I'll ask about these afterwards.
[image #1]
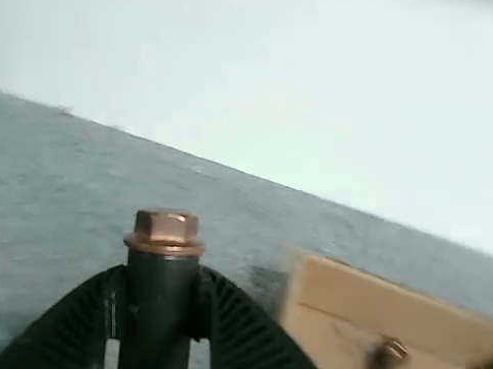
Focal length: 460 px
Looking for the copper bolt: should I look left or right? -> left
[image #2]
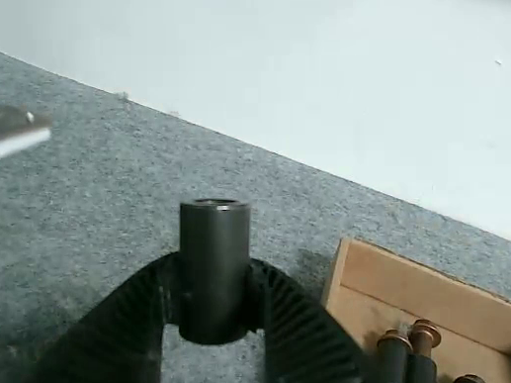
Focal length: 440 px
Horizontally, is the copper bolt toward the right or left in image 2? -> right
